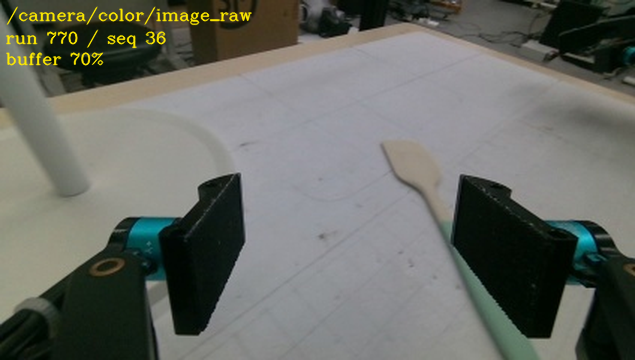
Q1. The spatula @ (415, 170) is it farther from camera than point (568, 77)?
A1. No

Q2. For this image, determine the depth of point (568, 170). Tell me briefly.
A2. Seen from the camera, point (568, 170) lies at a depth of 30.5 cm.

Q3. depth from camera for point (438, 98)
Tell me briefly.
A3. The range from the camera to point (438, 98) is 39.6 cm.

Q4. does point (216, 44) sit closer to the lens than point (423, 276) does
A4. No

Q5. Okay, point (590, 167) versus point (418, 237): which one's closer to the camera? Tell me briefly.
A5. Checking point (590, 167) against point (418, 237), the one with less depth is point (418, 237).

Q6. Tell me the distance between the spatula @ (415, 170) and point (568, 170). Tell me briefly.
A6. The segment joining the spatula @ (415, 170) and point (568, 170) has a length of 15.4 cm.

